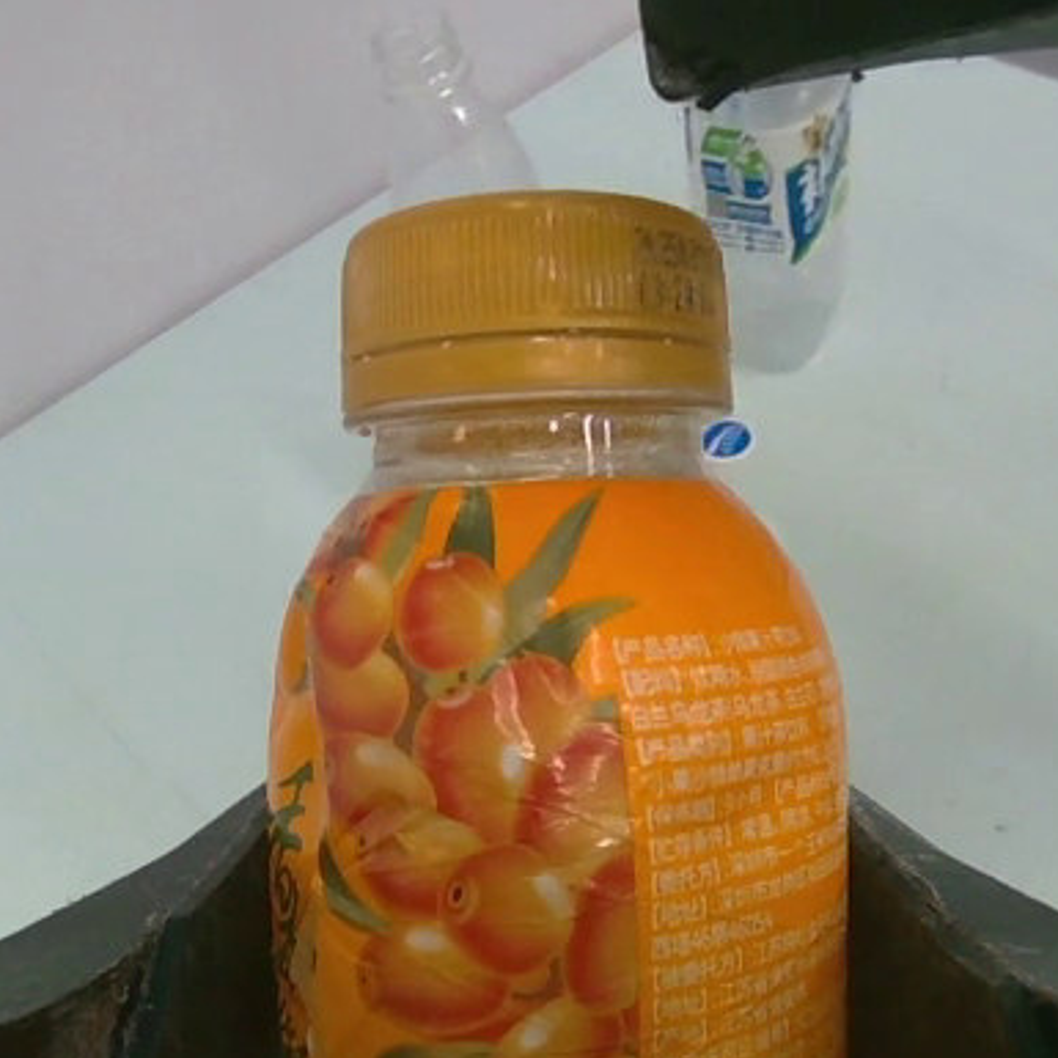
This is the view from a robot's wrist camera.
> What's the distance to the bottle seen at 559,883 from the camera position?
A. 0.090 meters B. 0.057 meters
A.
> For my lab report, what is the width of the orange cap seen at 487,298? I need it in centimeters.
2.0 centimeters.
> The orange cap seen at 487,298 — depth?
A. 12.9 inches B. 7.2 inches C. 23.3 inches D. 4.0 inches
D.
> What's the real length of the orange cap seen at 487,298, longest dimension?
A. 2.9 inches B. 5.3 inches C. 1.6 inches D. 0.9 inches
C.
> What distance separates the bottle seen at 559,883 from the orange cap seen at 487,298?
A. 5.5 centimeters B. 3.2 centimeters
A.
